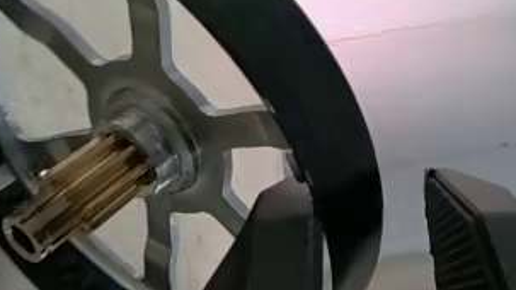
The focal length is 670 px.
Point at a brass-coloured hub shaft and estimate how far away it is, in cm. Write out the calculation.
Pixel: (86, 190)
Edge pixels: (10, 243), (138, 152)
Span in the image = sqrt((138 - 10)^2 + (243 - 152)^2) = 157 px
True span: about 2.8 cm
Distance from the camera = focal length * true span / span in the image = 670 * 2.8 / 157 = 11.9 cm
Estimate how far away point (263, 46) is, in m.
0.085
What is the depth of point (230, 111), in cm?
11.1
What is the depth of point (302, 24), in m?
0.090
